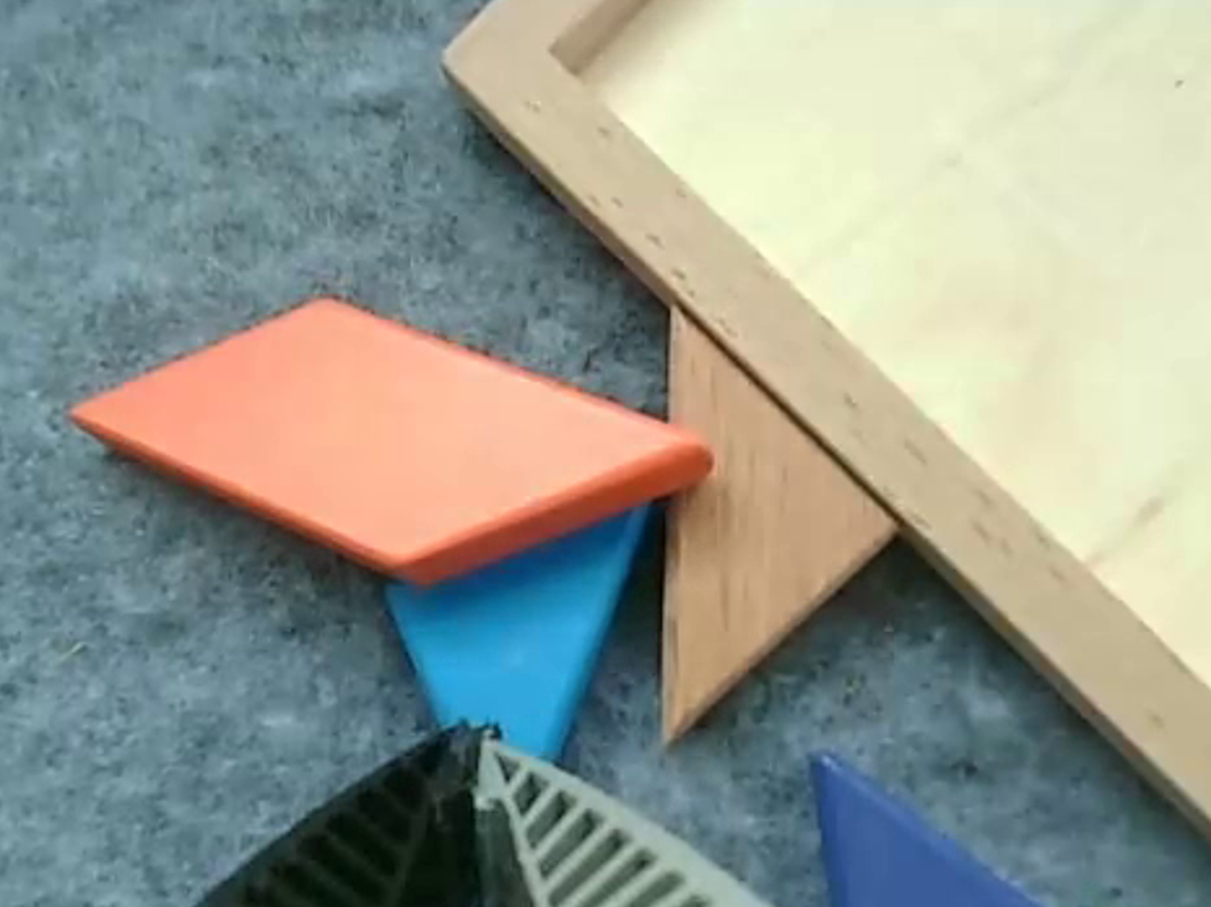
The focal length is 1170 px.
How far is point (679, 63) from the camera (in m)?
0.132
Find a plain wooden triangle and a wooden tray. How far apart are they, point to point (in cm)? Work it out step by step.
Plain wooden triangle: at (780, 526), depth ≈ 12.0 cm
Wooden tray: at (1027, 224), depth ≈ 12.5 cm
Gap in the image plane ≈ 4.2 cm
Depth gap = 12.5 − 12.0 = 0.5 cm
Total distance = √(gap in the image plane² + depth gap²) = √(4.2² + 0.5²) = 4.2 cm
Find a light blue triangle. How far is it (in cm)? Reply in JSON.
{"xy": [502, 640], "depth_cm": 12.6}
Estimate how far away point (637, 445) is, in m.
0.115
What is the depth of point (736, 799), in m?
0.128
